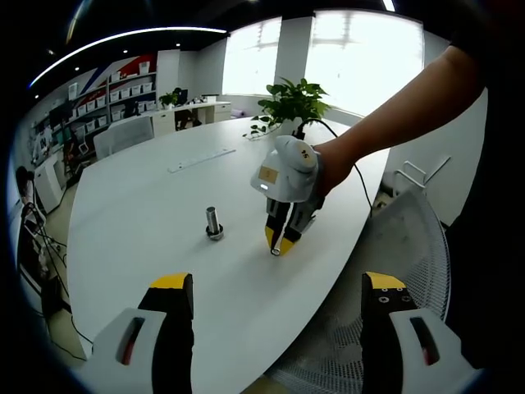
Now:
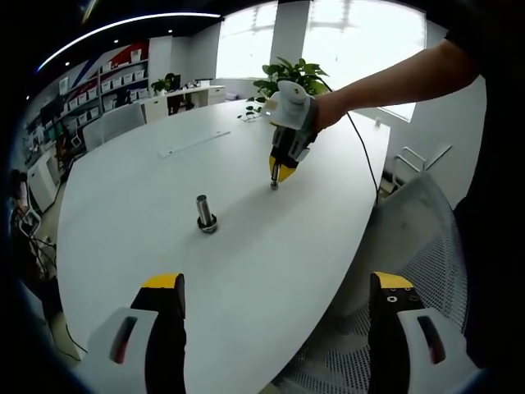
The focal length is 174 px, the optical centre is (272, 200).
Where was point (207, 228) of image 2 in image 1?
[214, 236]
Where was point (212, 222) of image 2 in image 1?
[219, 230]
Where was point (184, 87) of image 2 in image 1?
[191, 102]
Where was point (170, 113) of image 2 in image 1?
[177, 127]
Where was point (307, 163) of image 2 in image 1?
hidden
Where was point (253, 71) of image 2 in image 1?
[258, 88]
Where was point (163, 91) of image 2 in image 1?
[171, 105]
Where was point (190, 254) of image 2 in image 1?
[198, 258]
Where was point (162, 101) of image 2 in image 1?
[170, 115]
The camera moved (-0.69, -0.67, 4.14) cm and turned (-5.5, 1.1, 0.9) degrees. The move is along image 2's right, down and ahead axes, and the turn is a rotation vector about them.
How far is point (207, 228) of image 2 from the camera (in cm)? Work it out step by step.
In image 1: (214, 236)
Lens distortion: small
Corrected for the turn = (214, 236) rotated by (5.5, -1.1, -0.9) degrees = (212, 220)
Disparity in y = 220 - 228 = -8 px, too small to triangulate
Depth ~ 26.6 cm
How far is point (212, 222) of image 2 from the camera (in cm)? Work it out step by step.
In image 1: (219, 230)
Lens distortion: small
Corrected for the turn = (219, 230) rotated by (5.5, -1.1, -0.9) degrees = (216, 214)
Disparity in y = 214 - 222 = -8 px, too small to triangulate
Depth ~ 27.6 cm
